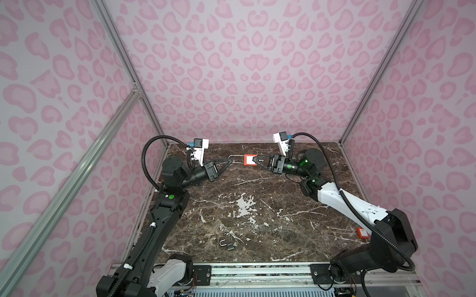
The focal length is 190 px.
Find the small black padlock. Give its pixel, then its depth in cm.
(230, 246), 81.0 cm
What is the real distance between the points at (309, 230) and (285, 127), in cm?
62.5
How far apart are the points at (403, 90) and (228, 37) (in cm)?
79.5
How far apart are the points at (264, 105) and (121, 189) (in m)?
0.840
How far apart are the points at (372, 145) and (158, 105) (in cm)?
120.6
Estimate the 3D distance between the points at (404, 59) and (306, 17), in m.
0.457
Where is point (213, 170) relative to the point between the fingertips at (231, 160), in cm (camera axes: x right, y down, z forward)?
-5.4, 3.1, -4.3
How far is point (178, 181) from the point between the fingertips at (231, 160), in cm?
19.3
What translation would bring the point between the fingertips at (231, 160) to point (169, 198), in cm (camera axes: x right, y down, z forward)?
-16.9, 10.6, -12.0
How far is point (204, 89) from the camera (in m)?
0.984
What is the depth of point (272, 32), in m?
0.797
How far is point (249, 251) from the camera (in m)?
0.809
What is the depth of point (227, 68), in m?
0.911
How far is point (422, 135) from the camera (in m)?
0.726
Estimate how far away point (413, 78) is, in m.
0.754
